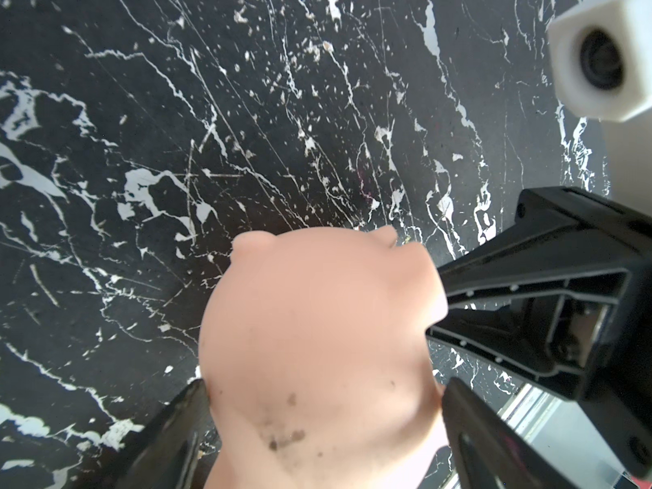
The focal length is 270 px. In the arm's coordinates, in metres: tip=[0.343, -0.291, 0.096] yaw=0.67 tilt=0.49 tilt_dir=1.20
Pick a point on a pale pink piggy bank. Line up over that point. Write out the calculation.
Pale pink piggy bank: pixel (324, 304)
Spot straight below the gripper: (328, 394)
Offset right in the image ≈ -0.002 m
Offset up in the image ≈ 0.032 m
Image right, in the arm's axes = (cos(yaw), sin(yaw)) = (cos(0.67), sin(0.67)) = (0.784, 0.621)
Image up, in the arm's axes = (-sin(yaw), cos(yaw)) = (-0.621, 0.784)
Move = offset right × image right + offset up × image up = -0.002 × (0.784, 0.621) + 0.032 × (-0.621, 0.784) = (-0.021, 0.024) m
Target = tip + move = (0.343, -0.291) + (-0.021, 0.024) = (0.322, -0.267) m
Distance to move = √((-0.021)² + 0.024²) = 0.032 m
Lined up before the move (within 0.02 m)? 0.032 ≥ 0.02, so no
